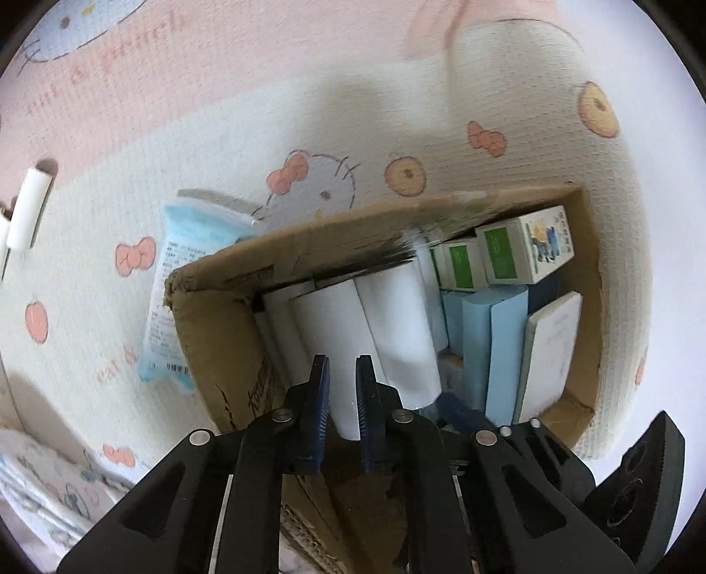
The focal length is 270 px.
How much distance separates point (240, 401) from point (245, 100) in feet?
1.012

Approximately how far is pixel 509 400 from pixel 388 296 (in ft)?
0.513

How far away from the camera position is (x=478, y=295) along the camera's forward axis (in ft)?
0.633

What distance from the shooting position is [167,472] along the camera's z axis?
4.9cm

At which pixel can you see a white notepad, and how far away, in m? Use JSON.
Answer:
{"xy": [551, 348], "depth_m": 0.185}

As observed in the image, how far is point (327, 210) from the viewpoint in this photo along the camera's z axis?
279 mm

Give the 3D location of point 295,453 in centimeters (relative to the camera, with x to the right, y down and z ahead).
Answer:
(-1.5, 4.4, 6.5)

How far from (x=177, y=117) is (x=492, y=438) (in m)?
0.370

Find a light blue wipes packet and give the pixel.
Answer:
(163, 309)

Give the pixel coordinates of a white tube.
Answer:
(28,207)

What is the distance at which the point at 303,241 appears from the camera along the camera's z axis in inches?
3.81

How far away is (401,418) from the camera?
0.077 metres

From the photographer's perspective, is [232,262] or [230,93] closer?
[232,262]

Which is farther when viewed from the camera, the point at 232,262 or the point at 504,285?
the point at 504,285

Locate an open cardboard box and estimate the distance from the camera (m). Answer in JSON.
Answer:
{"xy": [309, 238], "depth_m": 0.096}

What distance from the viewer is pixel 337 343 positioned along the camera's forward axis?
16.9 cm

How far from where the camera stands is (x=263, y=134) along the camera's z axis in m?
0.250

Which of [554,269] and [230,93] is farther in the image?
[230,93]

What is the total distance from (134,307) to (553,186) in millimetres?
386

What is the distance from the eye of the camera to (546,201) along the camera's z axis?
0.162 metres

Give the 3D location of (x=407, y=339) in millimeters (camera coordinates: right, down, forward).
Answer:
(38, 29, 169)
